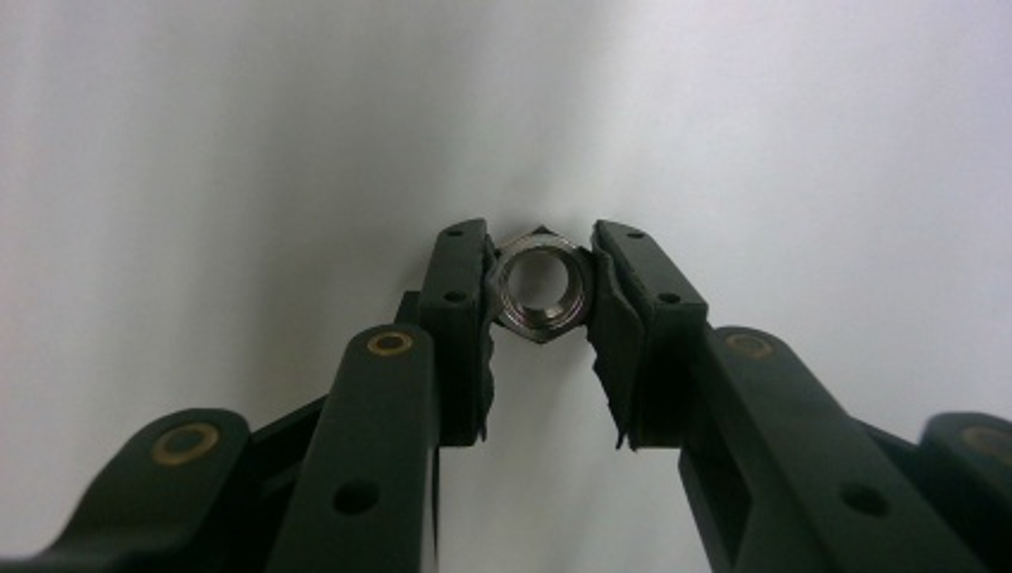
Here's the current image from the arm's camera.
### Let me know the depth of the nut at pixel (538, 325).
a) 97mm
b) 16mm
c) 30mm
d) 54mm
a) 97mm

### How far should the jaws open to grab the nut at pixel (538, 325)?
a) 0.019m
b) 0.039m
a) 0.019m

